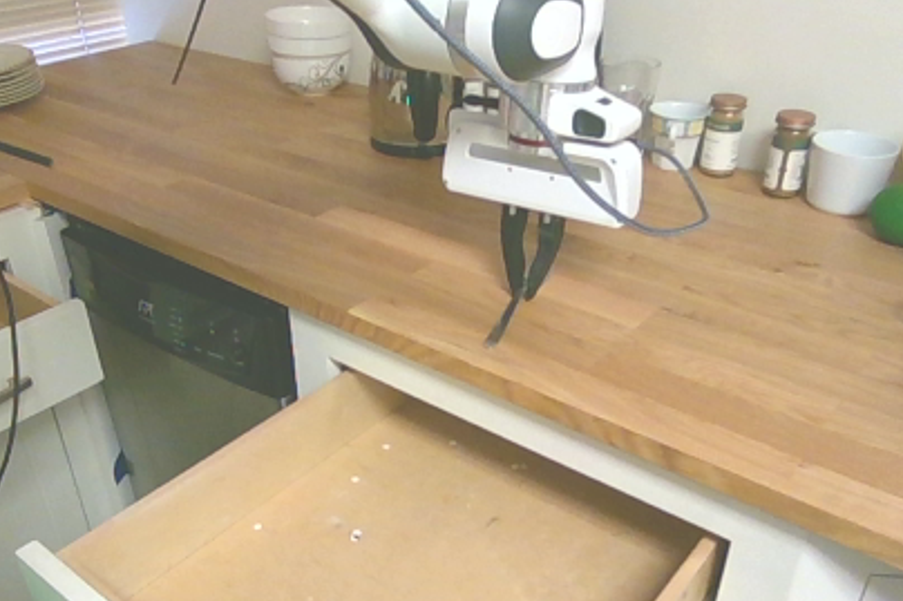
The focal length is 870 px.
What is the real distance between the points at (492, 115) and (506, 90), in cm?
5.7
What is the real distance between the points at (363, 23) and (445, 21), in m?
0.080
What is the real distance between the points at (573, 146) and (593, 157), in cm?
2.1
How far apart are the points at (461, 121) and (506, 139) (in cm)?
5.2
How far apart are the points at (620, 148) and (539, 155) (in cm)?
8.1
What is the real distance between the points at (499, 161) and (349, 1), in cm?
22.1
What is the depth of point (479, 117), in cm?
84.8
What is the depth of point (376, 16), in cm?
72.2
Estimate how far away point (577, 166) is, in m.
0.799
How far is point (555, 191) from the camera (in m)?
0.818
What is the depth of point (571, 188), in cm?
80.8
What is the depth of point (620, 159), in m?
0.764
